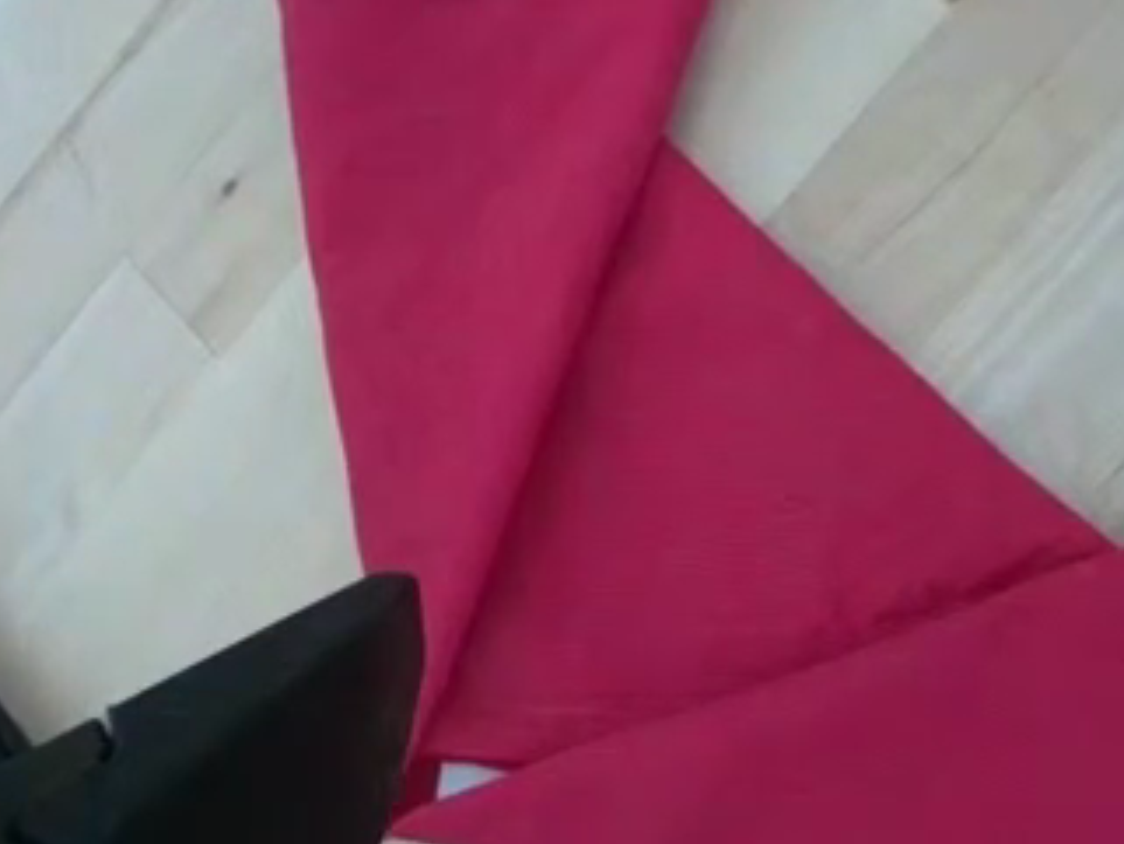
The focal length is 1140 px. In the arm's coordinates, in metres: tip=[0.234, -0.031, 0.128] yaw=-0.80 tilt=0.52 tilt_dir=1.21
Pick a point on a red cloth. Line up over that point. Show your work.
Red cloth: at (807, 649)
Spot straight below the gripper: (915, 600)
Gap right in the picture ≈ -0.024 m
Gap up in the picture ≈ -0.010 m
Picture right, in the arm's axes = (cos(yaw), sin(yaw)) = (cos(-0.80), sin(-0.80)) = (0.697, -0.717)
Picture up, in the arm's axes = (-sin(yaw), cos(yaw)) = (0.717, 0.697)
Move = gap right × picture right + gap up × picture up = -0.024 × (0.697, -0.717) + (-0.010) × (0.717, 0.697) = (-0.024, 0.010) m
New position = tip + move = (0.234, -0.031) + (-0.024, 0.010) = (0.210, -0.021) m
Distance to move = √((-0.024)² + 0.010²) = 0.026 m
Lined up to begin with (within 0.02 m)? 0.026 ≥ 0.02, so no
